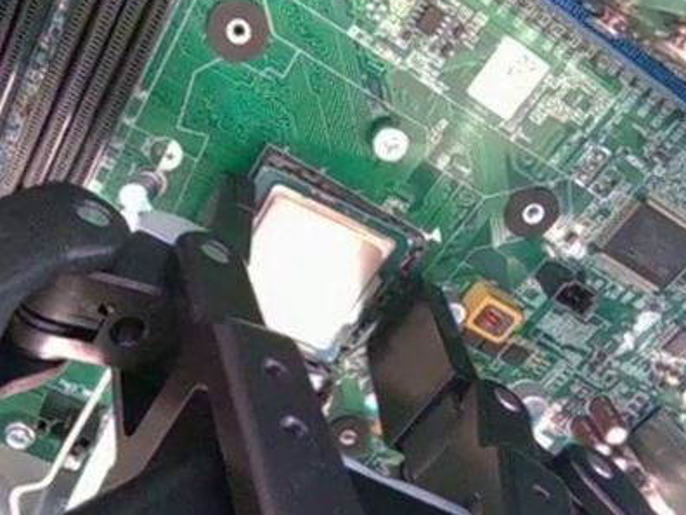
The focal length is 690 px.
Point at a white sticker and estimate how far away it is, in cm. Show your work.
Pixel: (510, 77)
Endpoints: (487, 64), (531, 95)
Size in the image = √((531 - 487)² + (95 - 64)²) = 54 px
True size ≈ 1.1 cm
Distance = focal length · true size / size in the image = 690 · 1.1 / 54 = 14.1 cm
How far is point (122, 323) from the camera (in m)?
0.109
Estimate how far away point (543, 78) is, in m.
0.139
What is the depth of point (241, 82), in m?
0.139
